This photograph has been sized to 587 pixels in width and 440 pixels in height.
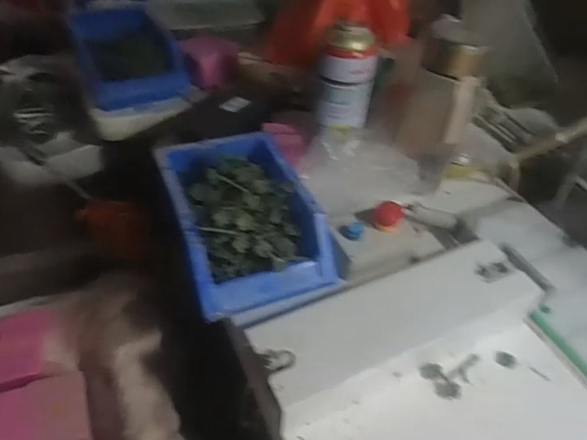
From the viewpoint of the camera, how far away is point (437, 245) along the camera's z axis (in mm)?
500

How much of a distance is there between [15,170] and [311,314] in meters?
0.467

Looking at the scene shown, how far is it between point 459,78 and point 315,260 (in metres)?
0.235

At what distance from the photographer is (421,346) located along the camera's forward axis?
0.394 metres

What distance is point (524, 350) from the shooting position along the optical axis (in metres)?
0.411

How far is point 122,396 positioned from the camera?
42.5 centimetres

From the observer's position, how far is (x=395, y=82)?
0.606m

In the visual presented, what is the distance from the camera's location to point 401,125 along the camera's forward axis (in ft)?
1.899

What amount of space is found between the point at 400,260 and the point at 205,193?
211 mm

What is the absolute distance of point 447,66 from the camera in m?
0.476

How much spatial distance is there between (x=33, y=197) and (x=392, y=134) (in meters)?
0.494

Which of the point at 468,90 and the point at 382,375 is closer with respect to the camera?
the point at 382,375

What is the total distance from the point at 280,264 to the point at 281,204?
0.201 ft

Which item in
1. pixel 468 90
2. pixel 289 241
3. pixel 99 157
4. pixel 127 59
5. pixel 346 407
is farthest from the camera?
pixel 99 157

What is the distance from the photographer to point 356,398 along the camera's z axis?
0.371 m

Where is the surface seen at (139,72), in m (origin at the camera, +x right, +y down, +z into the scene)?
(-0.200, -0.191, 0.605)

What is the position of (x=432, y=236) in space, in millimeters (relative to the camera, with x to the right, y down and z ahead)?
(150, 18, 506)

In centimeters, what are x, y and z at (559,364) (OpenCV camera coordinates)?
(23.2, 12.6, 40.7)

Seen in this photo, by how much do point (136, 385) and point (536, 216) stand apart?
0.465 m

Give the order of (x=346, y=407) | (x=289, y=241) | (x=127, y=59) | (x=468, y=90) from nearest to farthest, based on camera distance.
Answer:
(x=346, y=407) < (x=289, y=241) < (x=468, y=90) < (x=127, y=59)

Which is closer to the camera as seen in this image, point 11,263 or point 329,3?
point 11,263

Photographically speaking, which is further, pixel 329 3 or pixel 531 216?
pixel 329 3

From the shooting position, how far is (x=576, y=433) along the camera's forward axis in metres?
0.409
